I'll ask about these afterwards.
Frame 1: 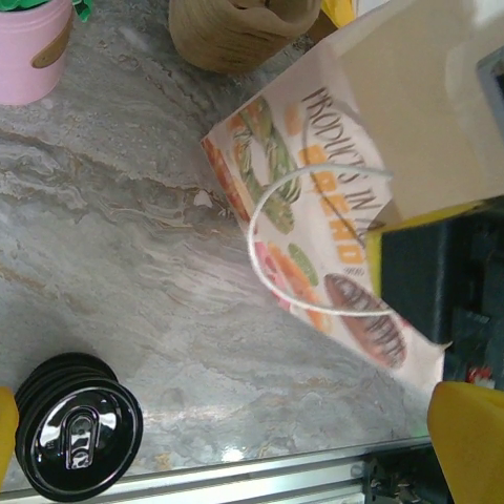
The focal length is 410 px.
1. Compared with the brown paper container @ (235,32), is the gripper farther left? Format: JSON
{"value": true}
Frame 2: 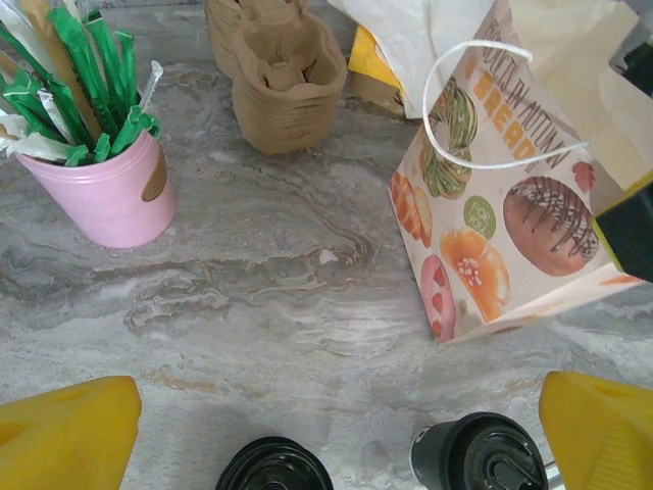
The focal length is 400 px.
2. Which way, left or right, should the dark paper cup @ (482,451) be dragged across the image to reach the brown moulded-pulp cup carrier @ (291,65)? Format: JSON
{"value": "left"}
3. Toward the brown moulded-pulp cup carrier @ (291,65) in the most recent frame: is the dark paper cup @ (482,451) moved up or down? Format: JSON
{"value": "up"}
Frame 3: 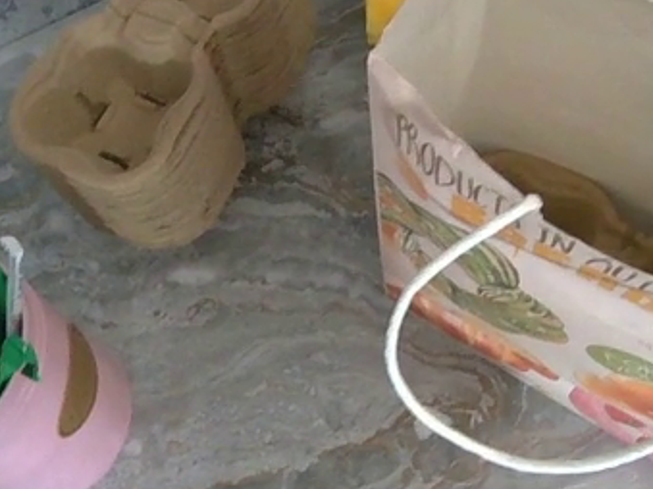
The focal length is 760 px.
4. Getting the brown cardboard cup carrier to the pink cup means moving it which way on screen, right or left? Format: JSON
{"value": "left"}
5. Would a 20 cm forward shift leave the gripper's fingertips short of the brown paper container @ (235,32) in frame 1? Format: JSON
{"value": true}
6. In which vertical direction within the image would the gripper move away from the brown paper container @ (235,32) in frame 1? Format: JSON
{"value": "down"}
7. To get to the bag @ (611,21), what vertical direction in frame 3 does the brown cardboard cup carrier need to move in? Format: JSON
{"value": "up"}
